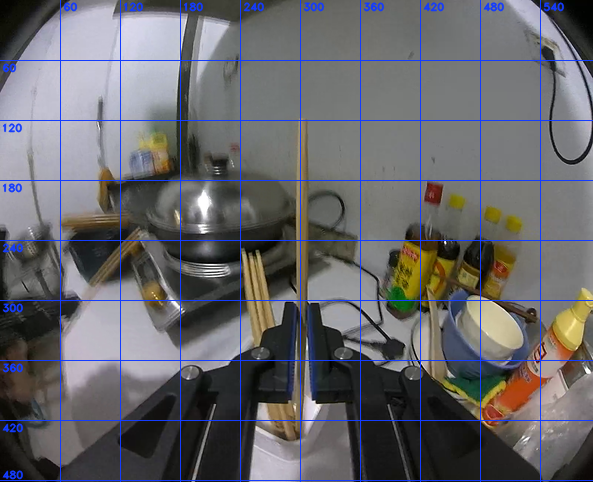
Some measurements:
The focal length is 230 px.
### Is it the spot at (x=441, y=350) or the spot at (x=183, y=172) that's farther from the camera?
the spot at (x=183, y=172)

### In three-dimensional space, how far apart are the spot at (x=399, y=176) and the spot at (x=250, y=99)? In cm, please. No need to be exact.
57 cm

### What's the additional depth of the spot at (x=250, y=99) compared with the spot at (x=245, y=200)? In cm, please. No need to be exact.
28 cm

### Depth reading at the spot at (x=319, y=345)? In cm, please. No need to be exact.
9 cm

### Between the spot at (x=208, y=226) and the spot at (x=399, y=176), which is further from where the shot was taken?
the spot at (x=399, y=176)

